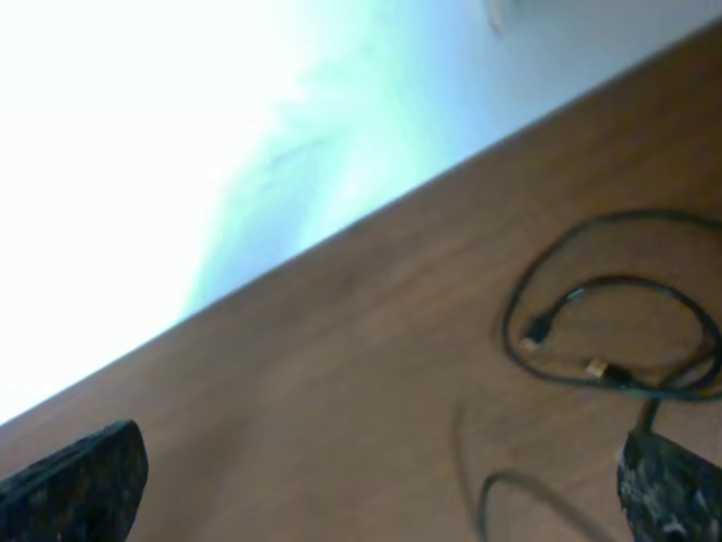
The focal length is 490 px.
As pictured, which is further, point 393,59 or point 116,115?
point 393,59

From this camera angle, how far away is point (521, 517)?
36.8cm

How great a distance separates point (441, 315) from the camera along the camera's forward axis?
465mm

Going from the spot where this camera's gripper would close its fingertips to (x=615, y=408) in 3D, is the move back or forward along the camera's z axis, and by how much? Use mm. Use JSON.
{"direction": "forward", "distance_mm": 274}

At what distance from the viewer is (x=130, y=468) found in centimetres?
9.1

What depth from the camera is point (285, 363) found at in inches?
20.55

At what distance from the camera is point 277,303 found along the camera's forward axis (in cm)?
56.0

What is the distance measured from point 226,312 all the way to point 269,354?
9.1 centimetres

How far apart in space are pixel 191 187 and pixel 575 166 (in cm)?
36.5

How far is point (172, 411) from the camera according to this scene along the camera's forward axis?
1.846 ft

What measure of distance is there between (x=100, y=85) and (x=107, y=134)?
4.3cm

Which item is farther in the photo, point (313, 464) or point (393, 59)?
point (313, 464)

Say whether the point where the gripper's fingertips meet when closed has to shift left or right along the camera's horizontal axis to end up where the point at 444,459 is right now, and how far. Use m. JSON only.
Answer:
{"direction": "right", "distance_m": 0.066}

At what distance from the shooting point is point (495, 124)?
0.500 metres

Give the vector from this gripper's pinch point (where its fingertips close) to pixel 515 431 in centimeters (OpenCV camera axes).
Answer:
(12.2, 9.7, 30.0)

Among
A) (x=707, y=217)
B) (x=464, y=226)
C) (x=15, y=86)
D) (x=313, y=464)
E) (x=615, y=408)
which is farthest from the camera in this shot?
(x=464, y=226)

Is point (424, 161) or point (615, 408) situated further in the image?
point (424, 161)

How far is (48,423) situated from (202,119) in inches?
19.07

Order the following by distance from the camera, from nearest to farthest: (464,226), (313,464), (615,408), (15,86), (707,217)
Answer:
(15,86)
(615,408)
(707,217)
(313,464)
(464,226)

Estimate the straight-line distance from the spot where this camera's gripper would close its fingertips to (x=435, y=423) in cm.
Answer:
35.2

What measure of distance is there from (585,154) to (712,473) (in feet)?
1.492

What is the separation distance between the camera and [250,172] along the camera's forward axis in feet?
1.510

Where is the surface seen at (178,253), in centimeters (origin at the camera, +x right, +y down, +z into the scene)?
(-19.1, -1.8, 52.2)

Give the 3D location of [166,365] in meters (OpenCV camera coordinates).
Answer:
(-0.232, 0.112, 0.596)

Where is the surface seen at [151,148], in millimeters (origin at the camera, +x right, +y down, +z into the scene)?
(-172, -101, 410)

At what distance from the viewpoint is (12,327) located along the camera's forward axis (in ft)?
1.767

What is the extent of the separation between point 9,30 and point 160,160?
13.1cm
